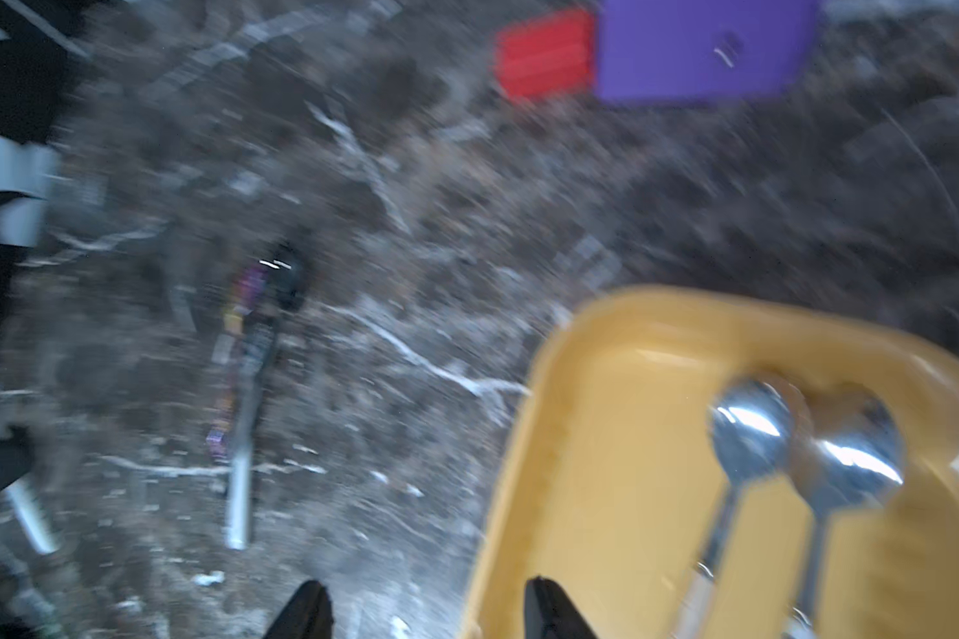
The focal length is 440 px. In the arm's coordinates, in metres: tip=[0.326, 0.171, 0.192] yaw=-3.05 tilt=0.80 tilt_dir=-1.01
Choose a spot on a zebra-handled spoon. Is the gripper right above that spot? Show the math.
Zebra-handled spoon: at (849, 453)
Where the gripper would land: (553, 509)
Gap right in the picture ≈ 0.131 m
Gap up in the picture ≈ 0.030 m
Picture right, in the arm's axes = (cos(yaw), sin(yaw)) = (cos(-3.05), sin(-3.05)) = (-0.996, -0.091)
Picture up, in the arm's axes = (-sin(yaw), cos(yaw)) = (0.091, -0.996)
Move = gap right · picture right + gap up · picture up = 0.131 · (-0.996, -0.091) + 0.030 · (0.091, -0.996) = (-0.128, -0.042) m
New position = tip + move = (0.326, 0.171) + (-0.128, -0.042) = (0.198, 0.129) m
Length of the move = √((-0.128)² + (-0.042)²) = 0.135 m
Lined up (within 0.02 m)? 0.135 ≥ 0.02, so no
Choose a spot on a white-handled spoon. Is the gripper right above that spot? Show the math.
White-handled spoon: at (749, 433)
Where the gripper would land: (553, 509)
Gap right in the picture ≈ 0.096 m
Gap up in the picture ≈ 0.038 m
Picture right, in the arm's axes = (cos(yaw), sin(yaw)) = (cos(-3.05), sin(-3.05)) = (-0.996, -0.091)
Picture up, in the arm's axes = (-sin(yaw), cos(yaw)) = (0.091, -0.996)
Move = gap right · picture right + gap up · picture up = 0.096 · (-0.996, -0.091) + 0.038 · (0.091, -0.996) = (-0.092, -0.047) m
New position = tip + move = (0.326, 0.171) + (-0.092, -0.047) = (0.234, 0.124) m
Length of the move = √((-0.092)² + (-0.047)²) = 0.103 m
Lined up (within 0.02 m)? 0.103 ≥ 0.02, so no
